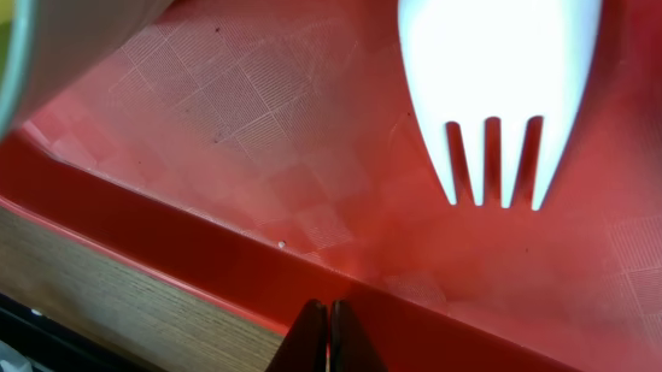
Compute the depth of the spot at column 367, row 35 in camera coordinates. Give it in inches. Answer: 2.8 inches.
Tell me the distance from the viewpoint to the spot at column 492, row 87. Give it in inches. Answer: 2.4 inches.
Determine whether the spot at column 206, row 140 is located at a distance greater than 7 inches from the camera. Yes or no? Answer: No.
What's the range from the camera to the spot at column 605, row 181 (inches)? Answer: 2.8 inches.
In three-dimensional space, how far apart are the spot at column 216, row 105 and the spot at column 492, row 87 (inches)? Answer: 2.3 inches.
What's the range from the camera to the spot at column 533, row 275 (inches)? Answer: 3.4 inches.
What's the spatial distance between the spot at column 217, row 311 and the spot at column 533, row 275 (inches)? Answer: 4.0 inches.
